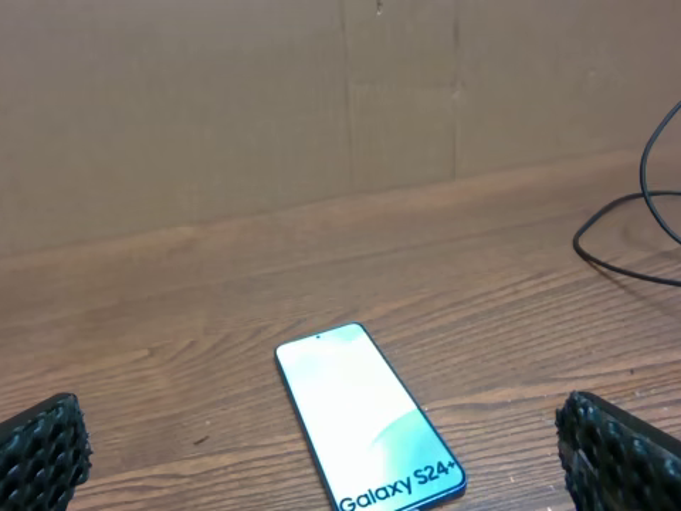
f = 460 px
The distance separating the phone at (366, 416) from the fingertips is 21.4cm.
